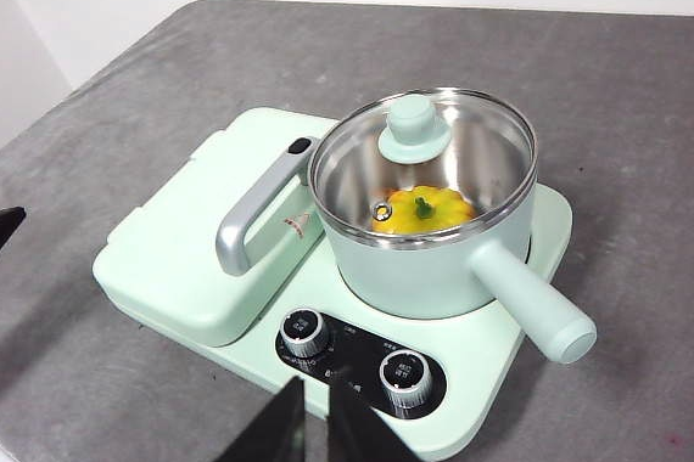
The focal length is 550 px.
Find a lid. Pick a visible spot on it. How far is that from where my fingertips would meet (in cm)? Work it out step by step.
Where the fingertips would meet: pixel (318, 393), depth: about 12.3 cm
Lid: pixel (415, 124), depth: about 35.8 cm
Forward = object depth - fingertip depth = 35.8 - 12.3 = 23.5 cm
Right of the fingertips: about 6.5 cm
Down from the fingertips: about -12.0 cm
Total distance = sqrt(forward^2 + right^2 + down^2) = sqrt(23.5^2 + 6.5^2 + (-12.0)^2) = 27.2 cm
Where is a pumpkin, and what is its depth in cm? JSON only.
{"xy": [425, 210], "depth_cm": 39.8}
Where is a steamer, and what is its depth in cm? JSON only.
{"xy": [427, 277], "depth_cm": 36.7}
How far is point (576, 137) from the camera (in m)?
0.560
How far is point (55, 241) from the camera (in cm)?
67.0
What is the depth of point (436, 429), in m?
0.350
